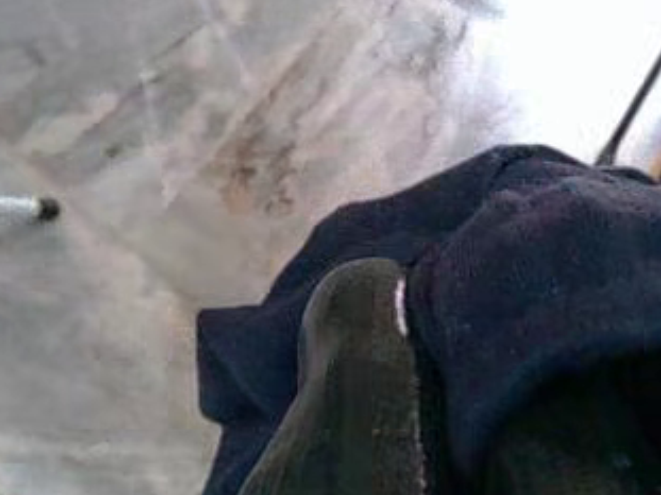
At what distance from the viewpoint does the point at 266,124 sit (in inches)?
52.00

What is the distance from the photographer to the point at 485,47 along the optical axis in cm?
161.2

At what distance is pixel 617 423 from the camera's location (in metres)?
0.060

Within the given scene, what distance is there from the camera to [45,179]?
115.0 cm

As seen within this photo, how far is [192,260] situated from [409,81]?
22.67 inches

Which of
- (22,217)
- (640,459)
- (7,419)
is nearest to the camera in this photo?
(640,459)

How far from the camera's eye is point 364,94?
1427 mm

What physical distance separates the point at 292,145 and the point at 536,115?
46.3cm

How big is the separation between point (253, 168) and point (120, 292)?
296mm

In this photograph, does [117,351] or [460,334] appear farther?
[117,351]

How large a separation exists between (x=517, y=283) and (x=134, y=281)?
1.018 metres

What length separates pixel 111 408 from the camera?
931 millimetres

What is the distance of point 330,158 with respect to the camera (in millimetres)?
1293

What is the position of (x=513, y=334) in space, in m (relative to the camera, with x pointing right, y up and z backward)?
(0.014, -0.007, -0.065)

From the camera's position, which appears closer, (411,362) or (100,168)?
(411,362)

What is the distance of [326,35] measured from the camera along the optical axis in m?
1.529

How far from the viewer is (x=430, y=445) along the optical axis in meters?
0.062

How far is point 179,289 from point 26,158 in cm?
30.1

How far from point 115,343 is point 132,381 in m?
0.055

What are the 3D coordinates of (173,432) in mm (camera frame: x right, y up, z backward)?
(-166, -197, -925)

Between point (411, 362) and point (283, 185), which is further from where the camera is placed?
point (283, 185)

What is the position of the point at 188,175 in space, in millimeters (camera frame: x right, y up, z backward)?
(-196, 100, -1207)

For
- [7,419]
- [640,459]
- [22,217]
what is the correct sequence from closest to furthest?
[640,459]
[7,419]
[22,217]
